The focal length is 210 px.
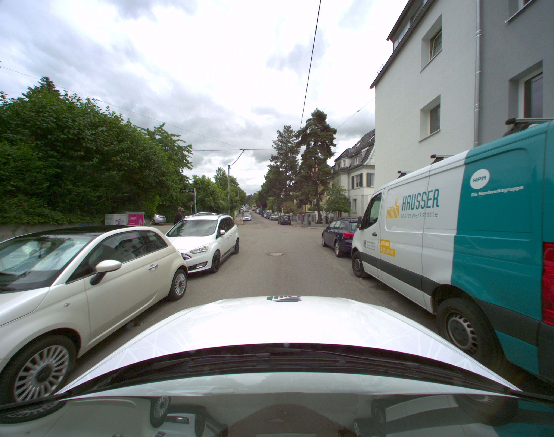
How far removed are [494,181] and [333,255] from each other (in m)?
6.67

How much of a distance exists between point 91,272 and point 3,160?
18.5ft

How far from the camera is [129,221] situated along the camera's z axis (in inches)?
353

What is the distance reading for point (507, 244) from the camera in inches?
67.8

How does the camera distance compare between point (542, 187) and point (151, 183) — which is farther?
point (151, 183)

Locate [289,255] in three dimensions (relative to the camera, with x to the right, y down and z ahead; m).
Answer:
(0.35, 1.49, 8.11)

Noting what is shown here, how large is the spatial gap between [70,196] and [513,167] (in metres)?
10.3

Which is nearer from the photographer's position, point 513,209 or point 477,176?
point 513,209

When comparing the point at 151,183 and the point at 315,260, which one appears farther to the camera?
the point at 151,183

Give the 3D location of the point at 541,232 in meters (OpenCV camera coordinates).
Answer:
(1.88, 0.11, 1.50)

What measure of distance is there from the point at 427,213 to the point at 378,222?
1.45m

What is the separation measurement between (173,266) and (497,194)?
14.9ft

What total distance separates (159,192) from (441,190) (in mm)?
10382

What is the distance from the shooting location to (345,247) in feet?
24.4

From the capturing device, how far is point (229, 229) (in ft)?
25.6

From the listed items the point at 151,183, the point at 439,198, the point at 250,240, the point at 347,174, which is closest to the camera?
the point at 439,198

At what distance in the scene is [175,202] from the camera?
976 inches

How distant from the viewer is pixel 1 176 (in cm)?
528

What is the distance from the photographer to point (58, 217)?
626cm

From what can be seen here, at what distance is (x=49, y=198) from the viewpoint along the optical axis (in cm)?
647

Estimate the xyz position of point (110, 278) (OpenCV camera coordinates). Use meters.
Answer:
(-2.04, 0.72, 2.48)

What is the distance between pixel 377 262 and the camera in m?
4.12

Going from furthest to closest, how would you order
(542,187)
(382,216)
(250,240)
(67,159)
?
1. (250,240)
2. (67,159)
3. (382,216)
4. (542,187)
